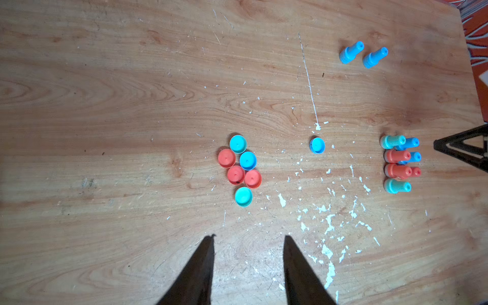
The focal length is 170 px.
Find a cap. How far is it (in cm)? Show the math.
Position in the image: (239, 168)
Opposite edges: (229, 168), (242, 181)
Apparent span = sqrt((242 - 229)^2 + (181 - 168)^2) = 18 px
Real span: about 2.7 cm
Distance = focal length * real span / apparent span = 170 * 2.7 / 18 = 25.5 cm
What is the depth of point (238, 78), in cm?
28.0
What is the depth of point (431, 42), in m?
0.44
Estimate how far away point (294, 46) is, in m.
0.32
